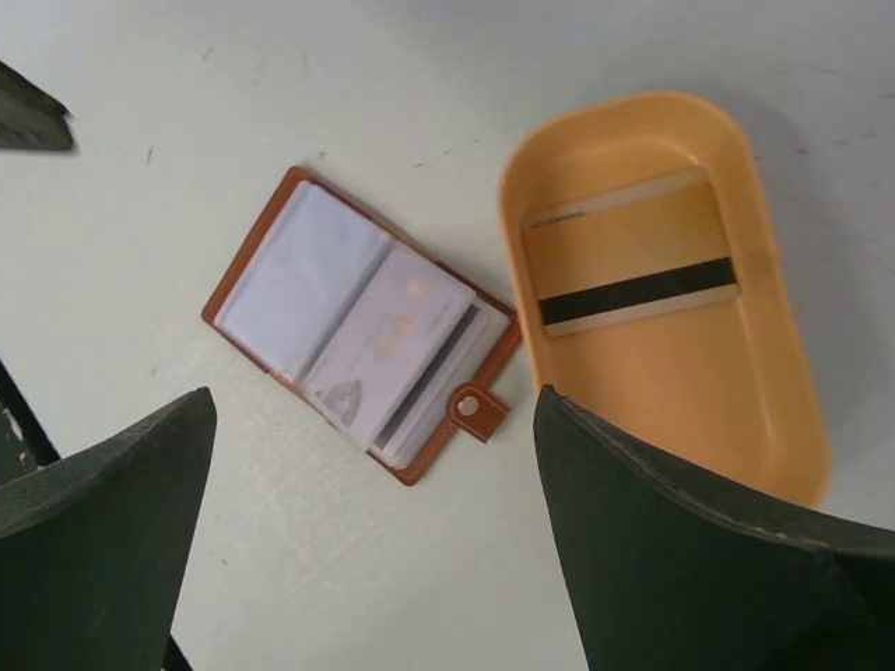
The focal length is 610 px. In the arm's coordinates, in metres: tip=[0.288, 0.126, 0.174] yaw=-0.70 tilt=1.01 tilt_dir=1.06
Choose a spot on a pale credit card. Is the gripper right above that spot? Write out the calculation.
Pale credit card: at (411, 304)
Spot straight below the gripper: (453, 398)
Error right in the picture ≈ -0.022 m
Error up in the picture ≈ 0.045 m
Picture right, in the arm's axes = (cos(yaw), sin(yaw)) = (cos(-0.70), sin(-0.70)) = (0.765, -0.644)
Picture up, in the arm's axes = (-sin(yaw), cos(yaw)) = (0.644, 0.765)
Move = error right × picture right + error up × picture up = -0.022 × (0.765, -0.644) + 0.045 × (0.644, 0.765) = (0.012, 0.049) m
Goal = tip + move = (0.288, 0.126) + (0.012, 0.049) = (0.300, 0.175) m
Distance to move = √(0.012² + 0.049²) = 0.050 m
Lined up (within 0.02 m)? 0.050 ≥ 0.02, so no
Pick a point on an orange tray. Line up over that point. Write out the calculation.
Orange tray: at (631, 201)
Spot straight below the gripper: (453, 398)
Error right in the picture ≈ 0.081 m
Error up in the picture ≈ 0.092 m
Picture right, in the arm's axes = (cos(yaw), sin(yaw)) = (cos(-0.70), sin(-0.70)) = (0.765, -0.644)
Picture up, in the arm's axes = (-sin(yaw), cos(yaw)) = (0.644, 0.765)
Move = error right × picture right + error up × picture up = 0.081 × (0.765, -0.644) + 0.092 × (0.644, 0.765) = (0.121, 0.018) m
Goal = tip + move = (0.288, 0.126) + (0.121, 0.018) = (0.409, 0.144) m
Distance to move = √(0.121² + 0.018²) = 0.122 m
Lined up before the move (within 0.02 m)? 0.122 ≥ 0.02, so no
